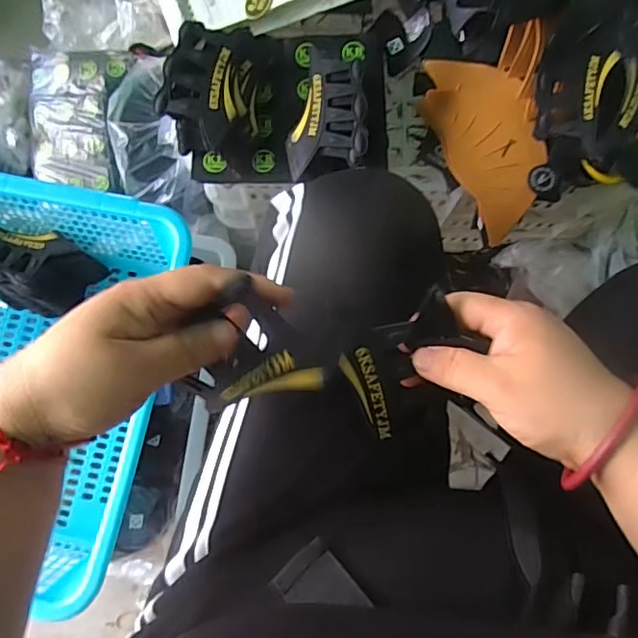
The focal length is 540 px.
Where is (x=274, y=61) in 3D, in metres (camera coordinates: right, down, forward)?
(-0.045, -0.258, 0.546)

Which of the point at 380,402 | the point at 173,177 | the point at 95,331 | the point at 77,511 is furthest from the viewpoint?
the point at 173,177

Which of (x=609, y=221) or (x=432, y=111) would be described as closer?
(x=432, y=111)

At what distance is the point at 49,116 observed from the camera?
2.334ft

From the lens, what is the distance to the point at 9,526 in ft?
0.842

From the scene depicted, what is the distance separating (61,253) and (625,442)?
1.809 feet

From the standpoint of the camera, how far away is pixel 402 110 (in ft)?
1.881

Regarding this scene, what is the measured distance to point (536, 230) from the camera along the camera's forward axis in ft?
2.400

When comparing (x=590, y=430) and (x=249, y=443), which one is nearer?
(x=590, y=430)

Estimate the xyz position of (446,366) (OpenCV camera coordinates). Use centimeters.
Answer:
(6.9, 2.6, 29.5)

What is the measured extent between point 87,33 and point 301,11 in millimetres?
370

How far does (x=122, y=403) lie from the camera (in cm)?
25.2

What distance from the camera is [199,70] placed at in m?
0.501

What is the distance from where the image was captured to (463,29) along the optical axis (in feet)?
1.815

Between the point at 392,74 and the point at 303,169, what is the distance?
0.534 feet

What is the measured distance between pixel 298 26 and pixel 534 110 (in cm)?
26.5

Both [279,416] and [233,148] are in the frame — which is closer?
[279,416]

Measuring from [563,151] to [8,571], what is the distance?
0.552 m

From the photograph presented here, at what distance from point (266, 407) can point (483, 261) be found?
0.546 meters

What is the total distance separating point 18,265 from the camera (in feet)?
1.845

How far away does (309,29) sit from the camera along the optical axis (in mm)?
592

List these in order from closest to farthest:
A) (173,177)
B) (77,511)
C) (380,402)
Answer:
(380,402), (77,511), (173,177)

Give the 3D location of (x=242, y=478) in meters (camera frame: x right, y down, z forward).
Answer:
(-0.049, 0.103, 0.351)
